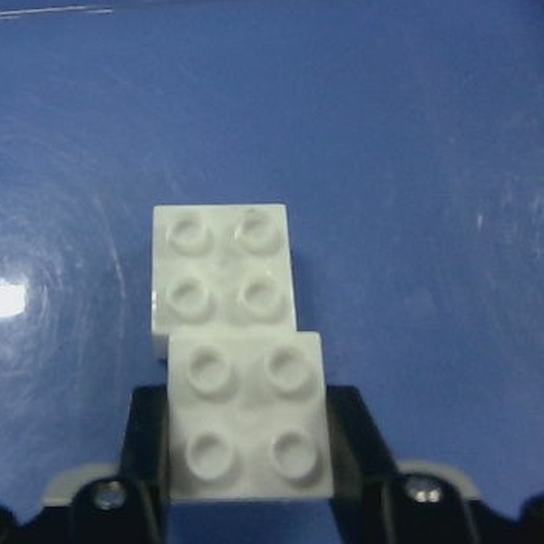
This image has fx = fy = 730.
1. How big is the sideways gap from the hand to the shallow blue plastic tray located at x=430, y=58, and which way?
62 mm to the right to line up with the shallow blue plastic tray located at x=430, y=58.
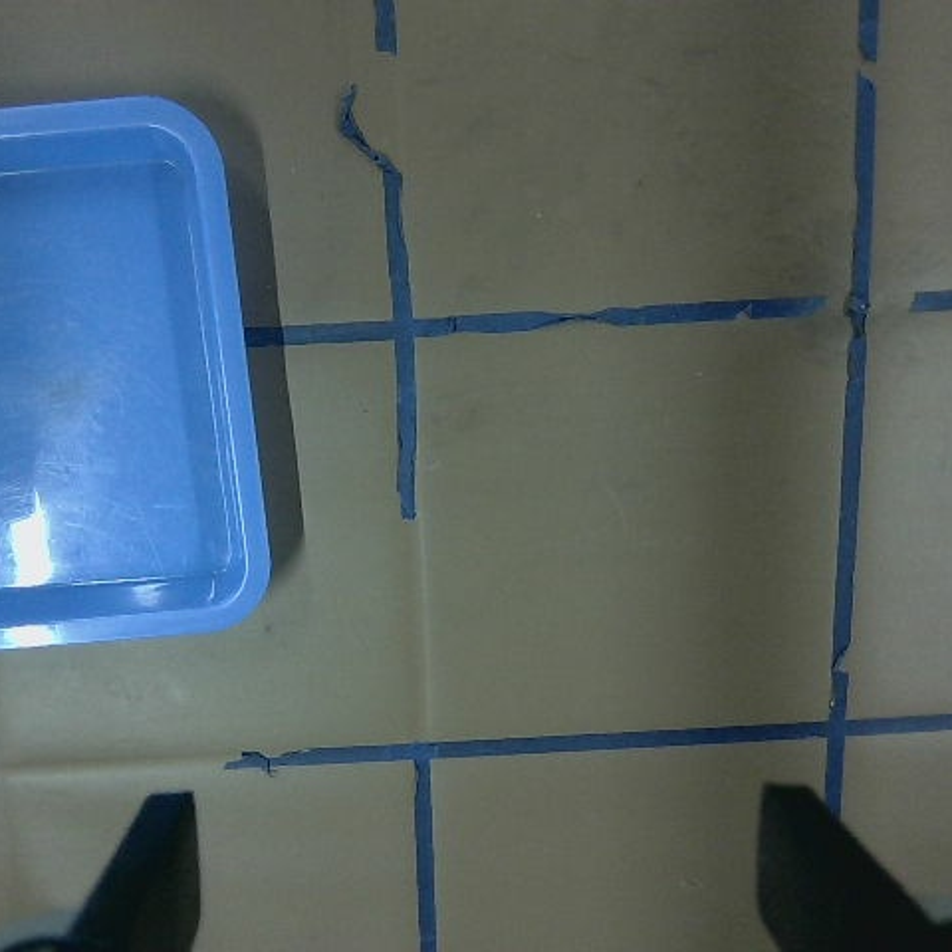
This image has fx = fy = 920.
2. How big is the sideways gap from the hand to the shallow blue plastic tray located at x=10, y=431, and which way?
222 mm to the left to line up with the shallow blue plastic tray located at x=10, y=431.
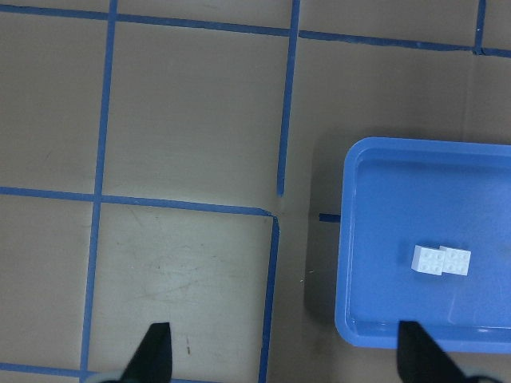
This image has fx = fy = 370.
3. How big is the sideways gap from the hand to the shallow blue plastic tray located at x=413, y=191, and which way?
194 mm to the right to line up with the shallow blue plastic tray located at x=413, y=191.
